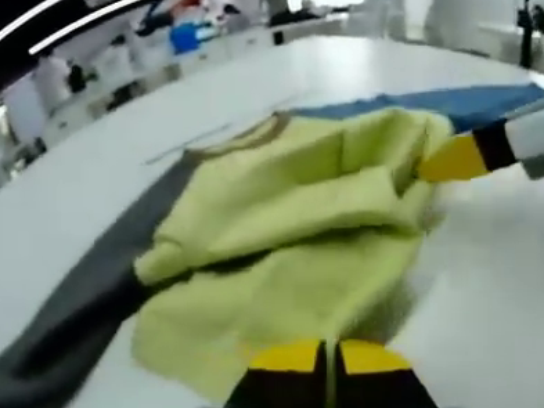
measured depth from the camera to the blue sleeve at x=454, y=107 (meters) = 0.304
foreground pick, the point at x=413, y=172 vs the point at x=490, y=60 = point at x=413, y=172
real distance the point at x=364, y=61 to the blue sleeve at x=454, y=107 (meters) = 0.321
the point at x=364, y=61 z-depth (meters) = 0.563
